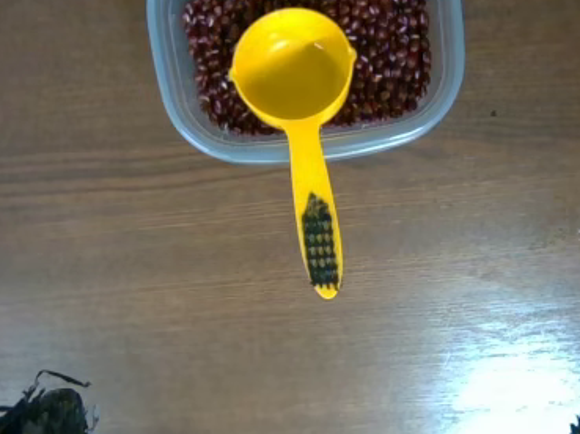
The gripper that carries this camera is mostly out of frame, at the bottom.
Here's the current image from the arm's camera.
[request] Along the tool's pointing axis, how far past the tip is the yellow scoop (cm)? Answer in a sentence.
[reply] The gripper's remaining advance to be level with the yellow scoop is 22 cm.
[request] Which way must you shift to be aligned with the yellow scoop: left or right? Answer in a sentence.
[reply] Aligning the TCP with the yellow scoop requires a shift to the left.
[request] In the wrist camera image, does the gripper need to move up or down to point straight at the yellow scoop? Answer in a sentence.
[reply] In the wrist camera image, pointing straight at the yellow scoop requires the gripper to move up.
